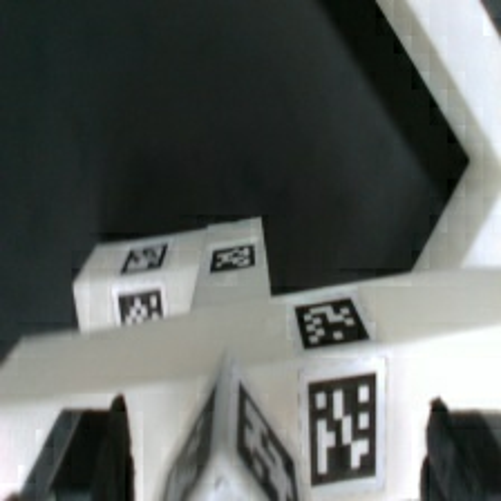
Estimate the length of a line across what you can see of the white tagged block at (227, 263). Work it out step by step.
Physical size ≈ 2.7 cm
Endpoints: (202, 266), (264, 259)
Size in pixels = sqrt((264 - 202)^2 + (266 - 259)^2) = 62 px
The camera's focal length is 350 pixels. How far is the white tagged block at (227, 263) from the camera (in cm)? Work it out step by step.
Depth = focal length * physical size / size in pixels = 350 * 2.7 / 62 = 15.2 cm
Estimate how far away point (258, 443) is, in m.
0.078
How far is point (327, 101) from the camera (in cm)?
18.9
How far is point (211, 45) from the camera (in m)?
0.183
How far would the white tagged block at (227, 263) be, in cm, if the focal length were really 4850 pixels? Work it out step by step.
Depth = focal length * physical size / size in pixels = 4850 * 2.7 / 62 = 211.2 cm
